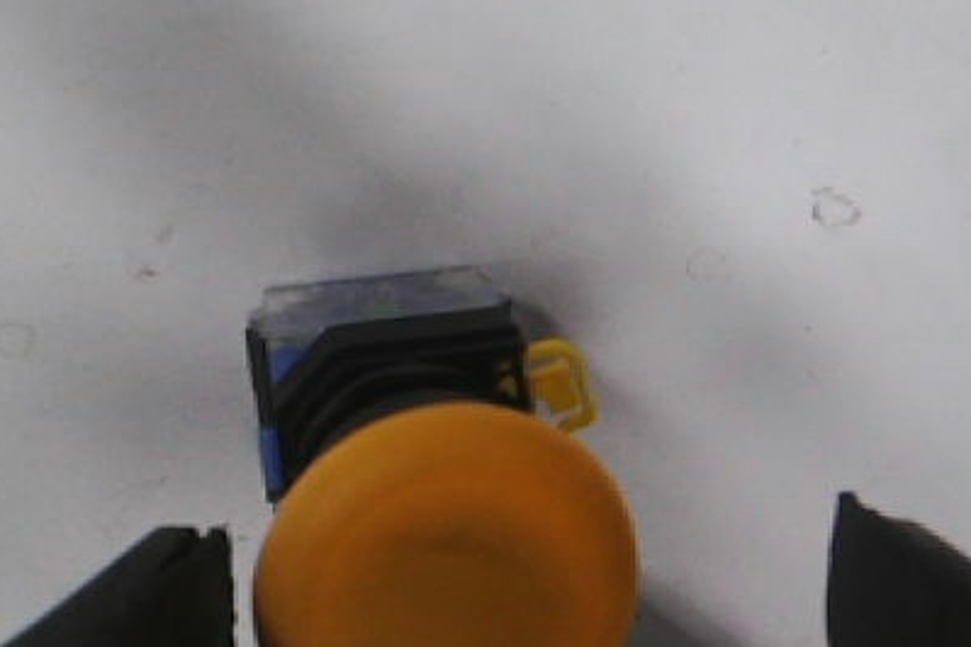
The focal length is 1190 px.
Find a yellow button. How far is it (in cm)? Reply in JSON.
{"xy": [446, 577], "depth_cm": 11.6}
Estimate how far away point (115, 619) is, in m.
0.10
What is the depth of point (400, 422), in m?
0.12
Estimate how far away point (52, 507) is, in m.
0.18
